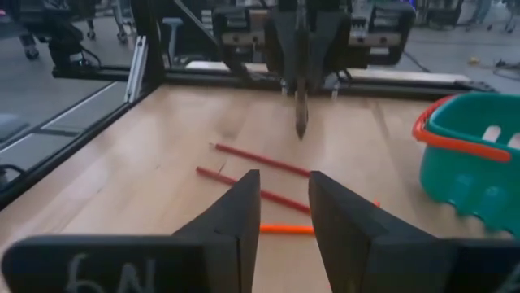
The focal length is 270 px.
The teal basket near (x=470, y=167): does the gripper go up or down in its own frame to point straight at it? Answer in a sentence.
In the gripper's frame, pointing straight at the teal basket near (x=470, y=167) requires the gripper to move down.
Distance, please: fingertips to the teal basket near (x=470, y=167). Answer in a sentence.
The teal basket near (x=470, y=167) is located 0.242 m from the end effector's fingertips.
